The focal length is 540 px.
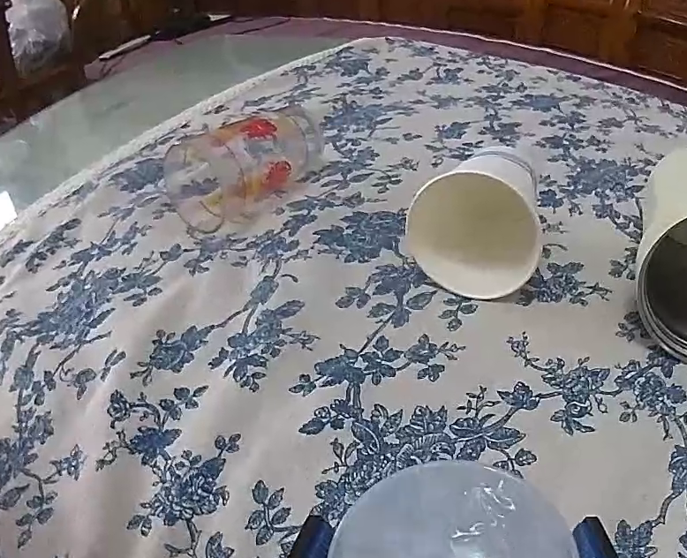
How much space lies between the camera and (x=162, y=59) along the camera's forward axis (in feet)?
2.85

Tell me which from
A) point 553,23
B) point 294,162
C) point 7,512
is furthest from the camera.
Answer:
point 553,23

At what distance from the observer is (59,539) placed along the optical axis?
0.19m

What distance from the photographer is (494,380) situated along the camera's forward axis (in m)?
0.24

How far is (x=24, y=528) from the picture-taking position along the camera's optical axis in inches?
7.84

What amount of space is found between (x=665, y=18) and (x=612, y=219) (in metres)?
1.02

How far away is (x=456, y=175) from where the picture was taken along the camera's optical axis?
25.9 cm

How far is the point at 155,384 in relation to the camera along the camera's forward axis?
0.26m

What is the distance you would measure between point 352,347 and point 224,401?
67 mm

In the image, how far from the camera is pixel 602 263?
0.30 meters

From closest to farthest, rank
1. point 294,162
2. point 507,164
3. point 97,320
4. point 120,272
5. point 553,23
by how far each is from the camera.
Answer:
point 507,164 → point 97,320 → point 120,272 → point 294,162 → point 553,23

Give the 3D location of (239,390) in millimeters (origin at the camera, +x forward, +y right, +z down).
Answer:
(248, -49, 50)

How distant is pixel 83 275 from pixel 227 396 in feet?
0.57

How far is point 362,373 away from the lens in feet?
0.82

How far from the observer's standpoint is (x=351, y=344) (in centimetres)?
26.6

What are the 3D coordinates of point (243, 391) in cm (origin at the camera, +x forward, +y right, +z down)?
(24.7, -4.7, 5.0)

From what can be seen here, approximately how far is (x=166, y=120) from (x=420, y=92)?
0.911 feet

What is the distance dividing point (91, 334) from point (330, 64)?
470mm

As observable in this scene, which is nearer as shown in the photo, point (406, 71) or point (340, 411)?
point (340, 411)

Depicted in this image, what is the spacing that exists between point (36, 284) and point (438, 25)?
51.05 inches

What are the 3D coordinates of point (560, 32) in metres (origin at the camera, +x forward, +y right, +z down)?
(1.163, 0.484, -0.630)

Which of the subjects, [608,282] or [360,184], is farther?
[360,184]

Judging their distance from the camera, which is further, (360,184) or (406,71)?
(406,71)
